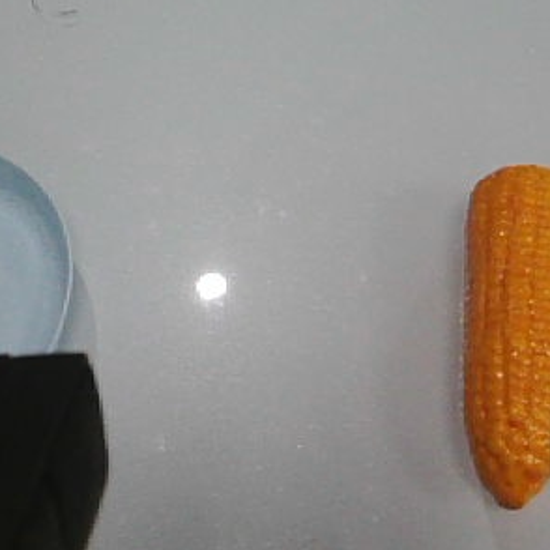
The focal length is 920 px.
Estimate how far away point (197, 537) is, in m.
0.334
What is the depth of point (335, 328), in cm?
38.2
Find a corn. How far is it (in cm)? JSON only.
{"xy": [522, 223], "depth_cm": 35.6}
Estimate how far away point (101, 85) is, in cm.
47.9
